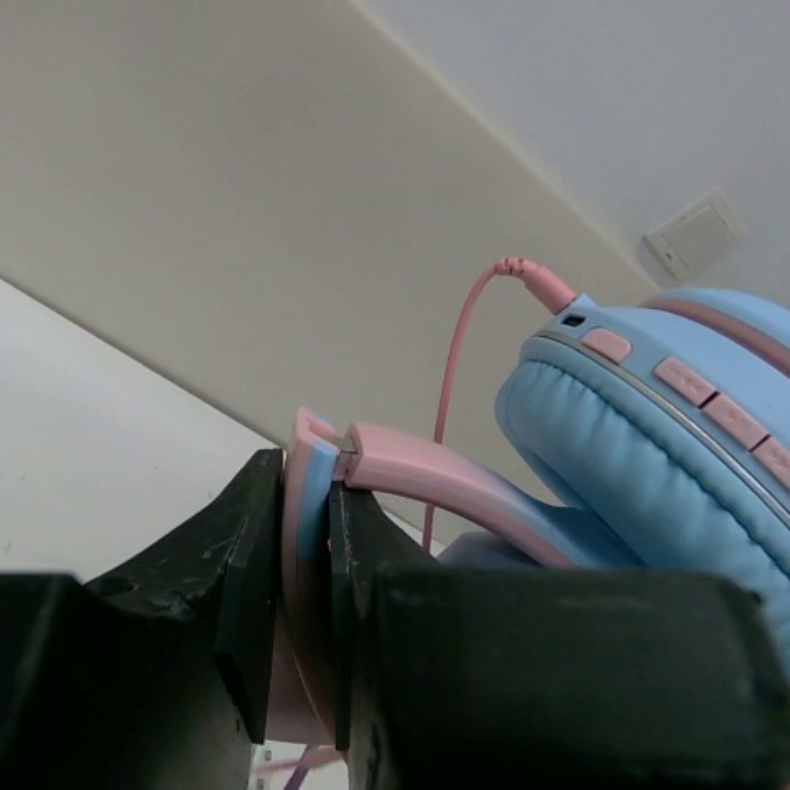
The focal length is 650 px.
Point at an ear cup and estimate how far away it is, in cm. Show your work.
Pixel: (613, 451)
Edge pixels: (640, 556), (718, 460)
Apparent span = √((718 − 640)² + (556 − 460)²) = 124 px
True span ≈ 2.2 cm
Depth = focal length × true span / apparent span = 650 × 2.2 / 124 = 11.5 cm
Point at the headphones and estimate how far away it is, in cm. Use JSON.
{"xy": [688, 418], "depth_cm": 11.1}
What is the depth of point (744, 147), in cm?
66.3
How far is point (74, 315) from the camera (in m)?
0.805
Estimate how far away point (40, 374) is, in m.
0.734
